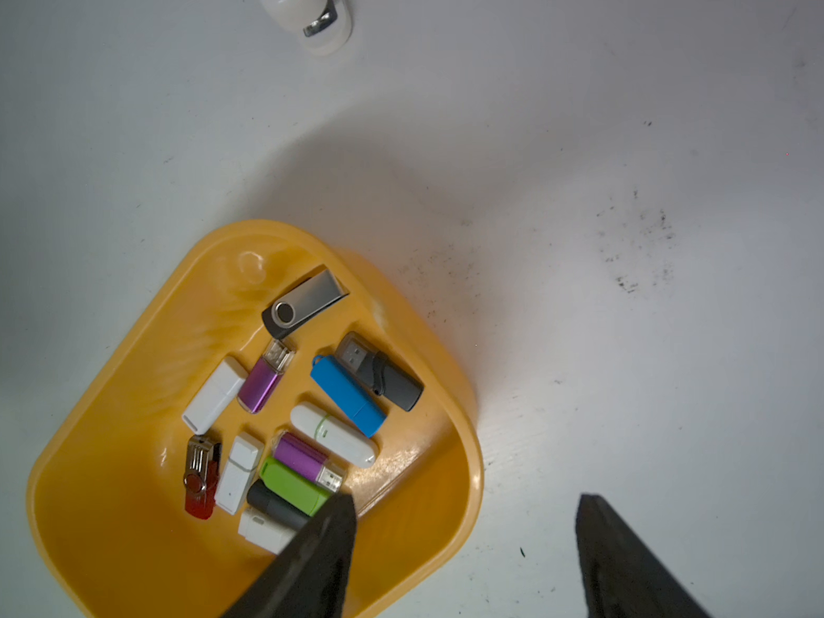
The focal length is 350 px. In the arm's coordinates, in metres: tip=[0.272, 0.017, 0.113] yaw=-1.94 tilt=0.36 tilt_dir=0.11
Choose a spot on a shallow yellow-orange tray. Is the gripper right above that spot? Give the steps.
Shallow yellow-orange tray: at (130, 392)
Where the gripper would land: (475, 438)
Gap right in the image ≈ -0.189 m
Gap up in the image ≈ -0.005 m (measured parallel to the ground, though from here the point appears above the landing spot)
Image right, in the arm's axes = (cos(yaw), sin(yaw)) = (cos(-1.94), sin(-1.94)) = (-0.361, -0.933)
Image up, in the arm's axes = (-sin(yaw), cos(yaw)) = (0.933, -0.361)
Move = gap right * image right + gap up * image up = -0.189 * (-0.361, -0.933) + (-0.005) * (0.933, -0.361) = (0.064, 0.178) m
Goal = tip + move = (0.272, 0.017) + (0.064, 0.178) = (0.336, 0.195) m
Length of the move = sqrt(0.064^2 + 0.178^2) = 0.189 m
Lined up (within 0.02 m)? 0.189 >= 0.02, so no
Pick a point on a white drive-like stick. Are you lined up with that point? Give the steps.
White drive-like stick: at (317, 22)
Where the gripper would land: (475, 438)
Gap right in the image ≈ -0.084 m
Gap up in the image ≈ 0.168 m
Image right, in the arm's axes = (cos(yaw), sin(yaw)) = (cos(-1.94), sin(-1.94)) = (-0.361, -0.933)
Image up, in the arm's axes = (-sin(yaw), cos(yaw)) = (0.933, -0.361)
Move = gap right * image right + gap up * image up = -0.084 * (-0.361, -0.933) + 0.168 * (0.933, -0.361) = (0.187, 0.018) m
Goal = tip + move = (0.272, 0.017) + (0.187, 0.018) = (0.459, 0.035) m
Length of the move = sqrt(0.187^2 + 0.018^2) = 0.188 m
Lined up (within 0.02 m)? 0.188 >= 0.02, so no
